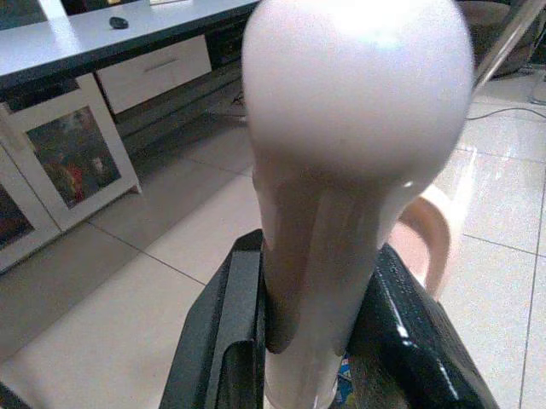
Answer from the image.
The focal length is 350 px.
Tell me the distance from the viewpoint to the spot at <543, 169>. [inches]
44.3 in
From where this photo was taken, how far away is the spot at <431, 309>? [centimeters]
6.2 cm
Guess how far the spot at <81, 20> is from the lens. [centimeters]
76.8 cm
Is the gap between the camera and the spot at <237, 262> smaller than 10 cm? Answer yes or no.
Yes
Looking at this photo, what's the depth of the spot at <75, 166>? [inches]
44.2 in
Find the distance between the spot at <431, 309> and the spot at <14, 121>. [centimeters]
117.9 cm
